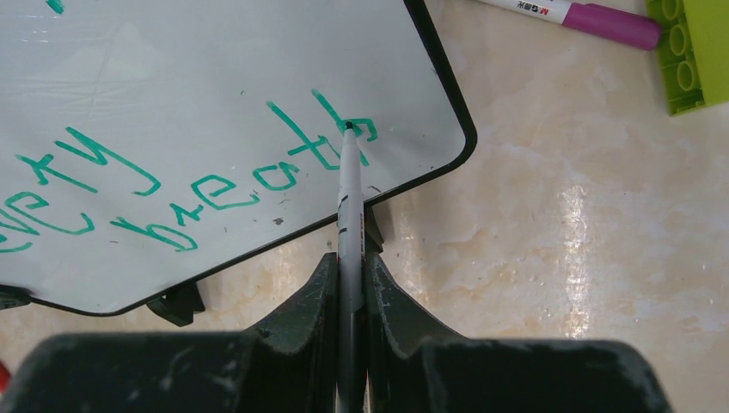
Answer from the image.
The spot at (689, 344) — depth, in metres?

0.184

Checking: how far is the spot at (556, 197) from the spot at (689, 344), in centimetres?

9.6

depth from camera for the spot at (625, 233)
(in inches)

7.4

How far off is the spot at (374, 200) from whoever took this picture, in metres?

0.209

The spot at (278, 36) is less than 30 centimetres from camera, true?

yes

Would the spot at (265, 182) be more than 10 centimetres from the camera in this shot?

yes

